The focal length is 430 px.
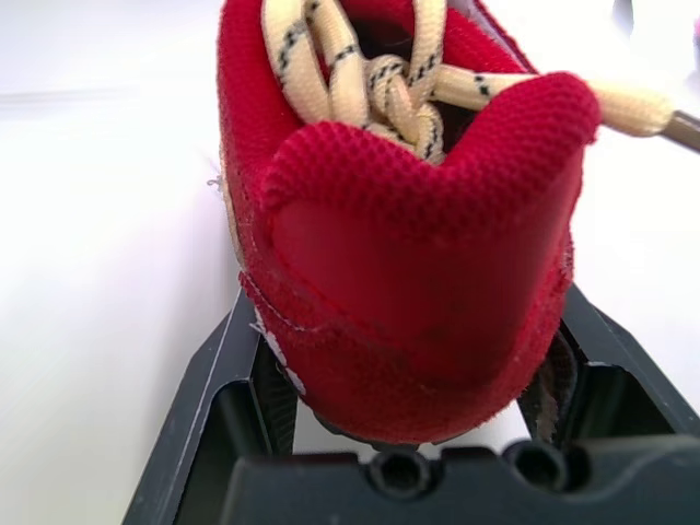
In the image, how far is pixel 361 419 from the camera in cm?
6.4

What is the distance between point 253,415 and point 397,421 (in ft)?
0.075

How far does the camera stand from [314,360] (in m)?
0.061

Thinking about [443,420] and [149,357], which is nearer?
[443,420]

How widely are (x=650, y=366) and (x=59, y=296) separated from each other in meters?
0.145

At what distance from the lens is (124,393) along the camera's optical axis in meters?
0.108

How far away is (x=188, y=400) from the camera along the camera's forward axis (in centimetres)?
6.3

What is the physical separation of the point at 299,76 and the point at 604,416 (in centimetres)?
6.9

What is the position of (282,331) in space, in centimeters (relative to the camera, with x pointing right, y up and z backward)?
(-1.0, -1.0, -6.2)

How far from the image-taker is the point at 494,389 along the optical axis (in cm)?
6.0

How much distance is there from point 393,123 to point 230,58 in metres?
0.024

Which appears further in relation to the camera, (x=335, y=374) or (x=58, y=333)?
(x=58, y=333)

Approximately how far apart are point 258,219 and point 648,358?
0.062 metres

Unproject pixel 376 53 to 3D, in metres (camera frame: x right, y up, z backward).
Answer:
(0.004, 0.032, -0.064)

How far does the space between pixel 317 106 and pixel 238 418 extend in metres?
0.048

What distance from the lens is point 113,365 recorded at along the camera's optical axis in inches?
4.43

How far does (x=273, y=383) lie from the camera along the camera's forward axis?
0.234 feet

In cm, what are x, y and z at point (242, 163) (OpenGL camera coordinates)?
(-1.5, 1.3, -5.7)

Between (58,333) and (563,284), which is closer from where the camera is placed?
(563,284)

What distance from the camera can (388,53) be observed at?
64 mm

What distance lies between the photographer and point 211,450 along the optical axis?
6.1 cm
